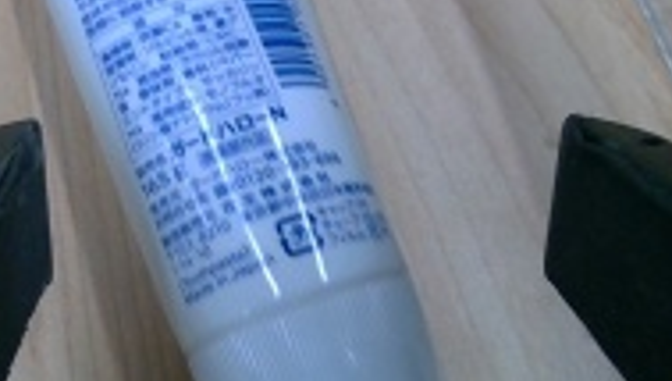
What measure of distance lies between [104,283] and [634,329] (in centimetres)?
9.3

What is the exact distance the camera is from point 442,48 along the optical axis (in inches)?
6.64

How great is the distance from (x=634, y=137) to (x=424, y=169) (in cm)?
6.9

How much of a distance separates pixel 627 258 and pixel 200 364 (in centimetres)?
6.1

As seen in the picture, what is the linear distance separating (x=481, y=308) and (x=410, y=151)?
0.110 ft

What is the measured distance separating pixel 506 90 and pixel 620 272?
0.275 feet

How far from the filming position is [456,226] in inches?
6.36

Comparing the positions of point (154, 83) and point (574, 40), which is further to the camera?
point (574, 40)

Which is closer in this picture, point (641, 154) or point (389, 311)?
point (641, 154)

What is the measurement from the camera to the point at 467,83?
168mm

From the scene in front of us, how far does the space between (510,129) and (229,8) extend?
7.0 centimetres

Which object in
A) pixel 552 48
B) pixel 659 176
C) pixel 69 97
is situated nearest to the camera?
pixel 659 176

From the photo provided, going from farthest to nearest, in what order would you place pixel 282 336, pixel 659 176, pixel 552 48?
pixel 552 48
pixel 282 336
pixel 659 176

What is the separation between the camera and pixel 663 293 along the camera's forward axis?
8.5cm

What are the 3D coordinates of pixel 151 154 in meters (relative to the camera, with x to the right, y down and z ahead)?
(-0.030, -0.006, 0.121)

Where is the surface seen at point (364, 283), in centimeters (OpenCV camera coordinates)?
(0.4, 1.3, 11.7)

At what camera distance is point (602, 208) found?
94 millimetres

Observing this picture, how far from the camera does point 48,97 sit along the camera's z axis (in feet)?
0.489

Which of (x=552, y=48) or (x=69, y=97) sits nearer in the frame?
(x=69, y=97)

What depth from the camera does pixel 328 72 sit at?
0.443 ft

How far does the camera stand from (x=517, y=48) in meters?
0.172

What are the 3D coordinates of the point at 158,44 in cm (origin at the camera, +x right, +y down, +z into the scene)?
(-3.0, -2.4, 12.5)

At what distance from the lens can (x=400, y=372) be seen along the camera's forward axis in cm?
11.6
